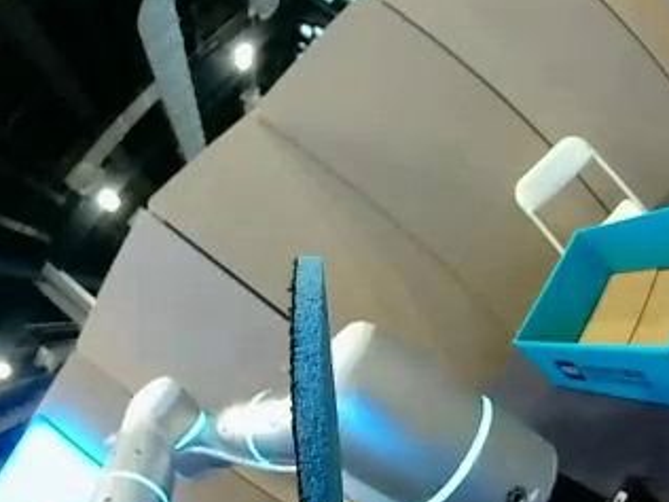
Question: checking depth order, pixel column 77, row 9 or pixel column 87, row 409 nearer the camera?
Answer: pixel column 87, row 409

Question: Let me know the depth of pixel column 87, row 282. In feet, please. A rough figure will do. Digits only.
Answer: 21

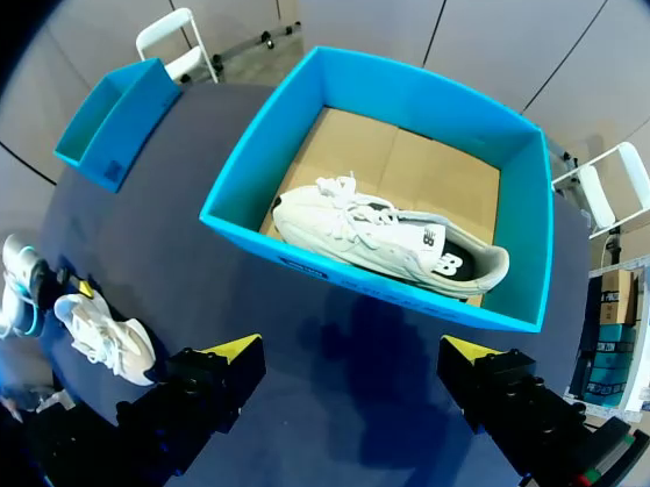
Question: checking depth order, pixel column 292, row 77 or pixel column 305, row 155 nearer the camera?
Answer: pixel column 292, row 77

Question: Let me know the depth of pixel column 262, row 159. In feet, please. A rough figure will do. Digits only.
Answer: 1

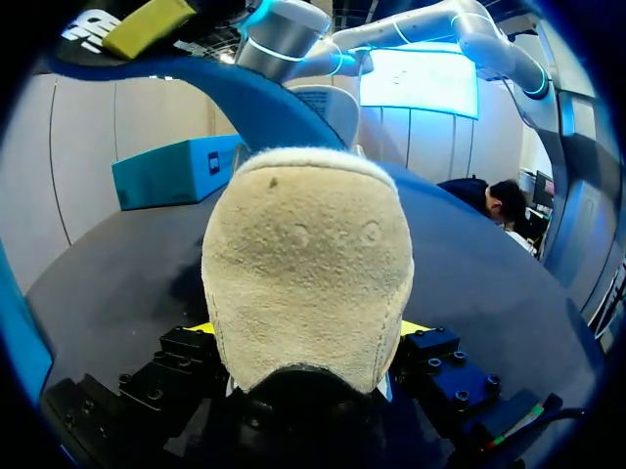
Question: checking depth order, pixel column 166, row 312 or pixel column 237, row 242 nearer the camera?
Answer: pixel column 237, row 242

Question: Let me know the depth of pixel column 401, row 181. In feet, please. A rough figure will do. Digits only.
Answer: 2

